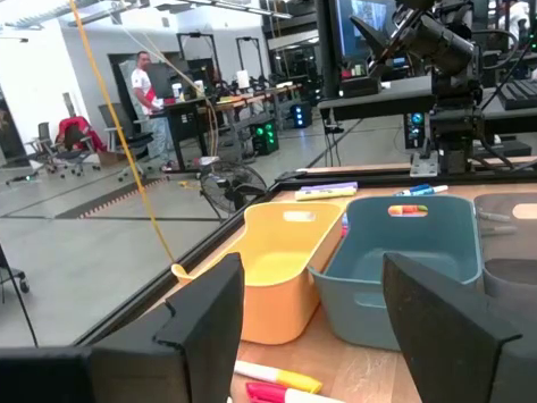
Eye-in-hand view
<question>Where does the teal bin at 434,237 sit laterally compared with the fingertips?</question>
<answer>right 7.3 inches</answer>
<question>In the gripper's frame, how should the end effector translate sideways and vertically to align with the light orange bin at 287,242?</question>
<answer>right 0.2 inches / down 6.9 inches</answer>
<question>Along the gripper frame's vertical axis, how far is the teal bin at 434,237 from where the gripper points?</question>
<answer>down 5.6 inches</answer>
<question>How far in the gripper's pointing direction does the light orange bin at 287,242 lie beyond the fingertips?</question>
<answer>14.7 inches</answer>
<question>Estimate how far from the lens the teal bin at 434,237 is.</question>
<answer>18.0 inches</answer>
